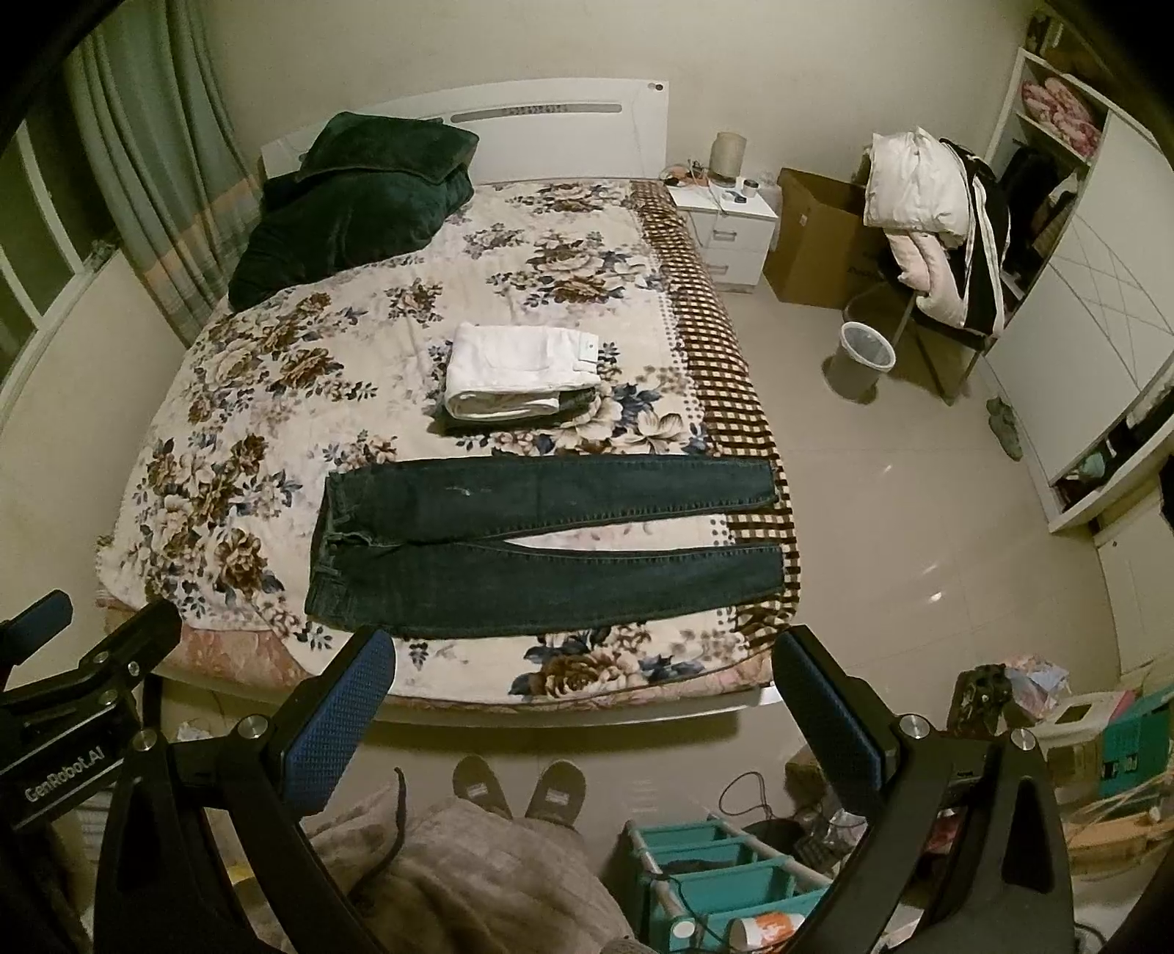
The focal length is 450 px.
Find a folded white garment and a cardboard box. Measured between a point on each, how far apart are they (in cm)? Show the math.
Folded white garment: pixel (517, 370), depth: about 82.8 cm
Cardboard box: pixel (814, 243), depth: about 153.1 cm
Difference across the image: about 141.9 cm
Depth difference = 153.1 - 82.8 = 70.3 cm
Total distance = sqrt(difference across the image^2 + depth difference^2) = sqrt(141.9^2 + 70.3^2) = 158.4 cm
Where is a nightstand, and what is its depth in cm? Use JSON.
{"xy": [729, 224], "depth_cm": 153.0}
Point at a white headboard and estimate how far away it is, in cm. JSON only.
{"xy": [558, 125], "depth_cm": 137.1}
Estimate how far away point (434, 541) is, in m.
0.771
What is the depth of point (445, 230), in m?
1.326
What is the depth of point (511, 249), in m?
1.233
